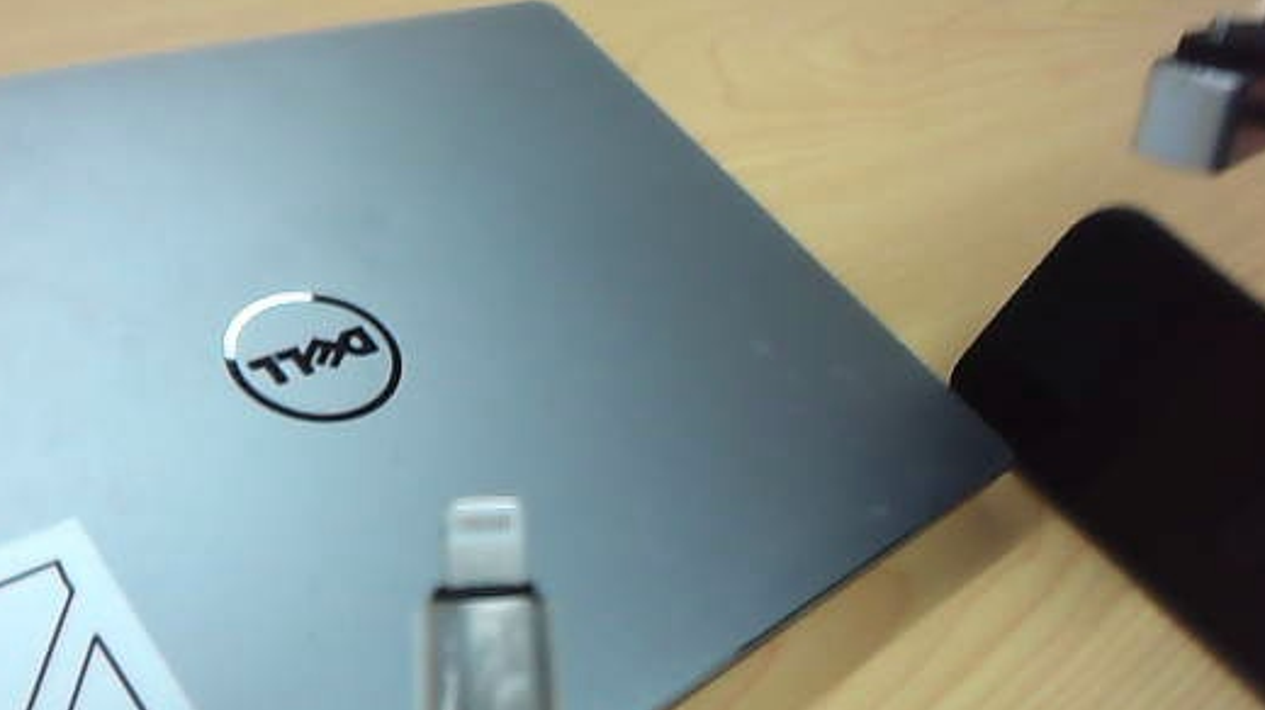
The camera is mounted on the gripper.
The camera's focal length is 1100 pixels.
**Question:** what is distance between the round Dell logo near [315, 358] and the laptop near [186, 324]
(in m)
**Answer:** 0.029 metres.

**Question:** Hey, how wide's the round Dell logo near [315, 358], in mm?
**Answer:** 40 millimetres.

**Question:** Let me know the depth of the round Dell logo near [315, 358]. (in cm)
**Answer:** 26.0 centimetres.

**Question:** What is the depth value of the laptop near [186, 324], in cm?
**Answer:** 25.4 centimetres.

